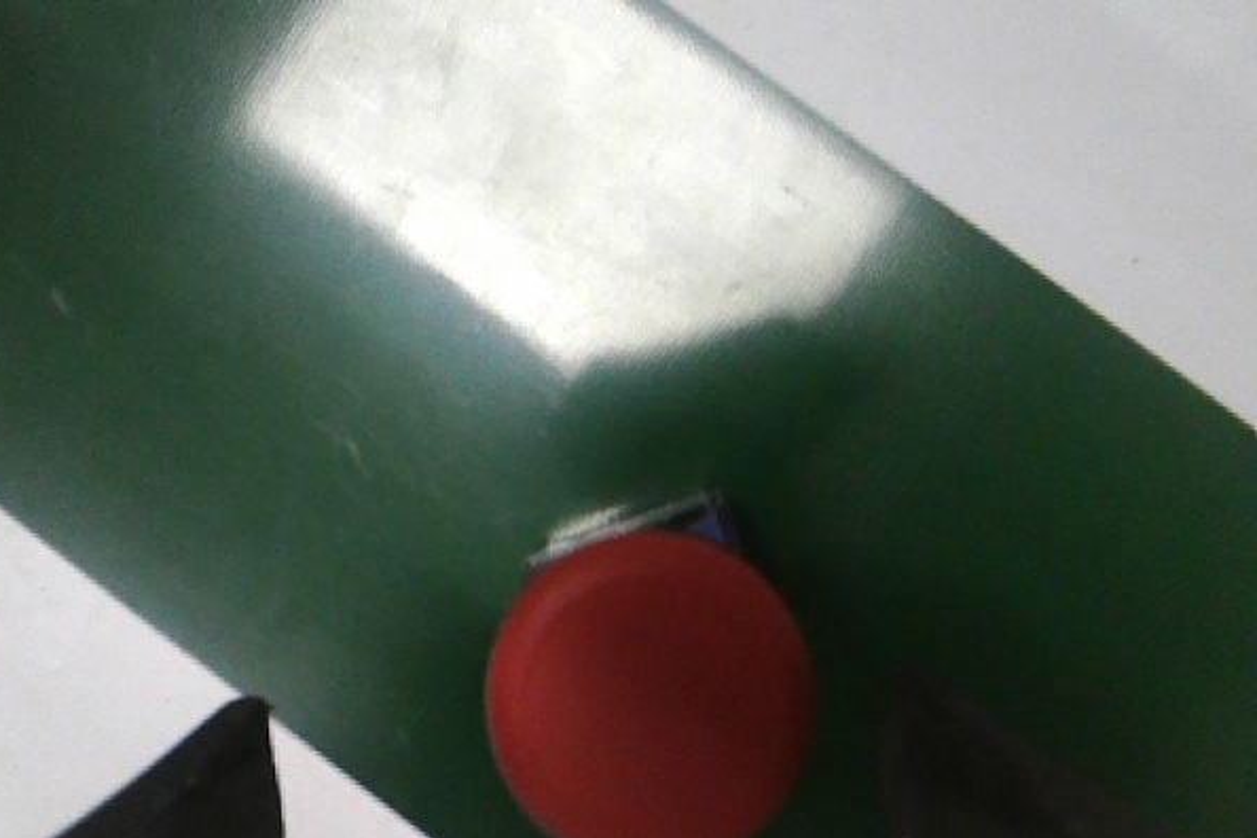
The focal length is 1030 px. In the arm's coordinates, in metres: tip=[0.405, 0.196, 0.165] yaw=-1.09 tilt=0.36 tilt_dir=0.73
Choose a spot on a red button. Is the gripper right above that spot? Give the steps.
Red button: at (652, 688)
Spot straight below the gripper: (601, 736)
Offset right in the image ~ 0.007 m
Offset up in the image ~ 0.005 m
Image right, in the arm's axes = (cos(yaw), sin(yaw)) = (cos(-1.09), sin(-1.09)) = (0.462, -0.887)
Image up, in the arm's axes = (-sin(yaw), cos(yaw)) = (0.887, 0.462)
Move = offset right * image right + offset up * image up = 0.007 * (0.462, -0.887) + 0.005 * (0.887, 0.462) = (0.008, -0.004) m
Goal = tip + move = (0.405, 0.196) + (0.008, -0.004) = (0.413, 0.192) m
Length of the move = sqrt(0.008**2 + (-0.004)**2) = 0.009 m
Lined up (within 0.02 m)? 0.009 < 0.02, so yes
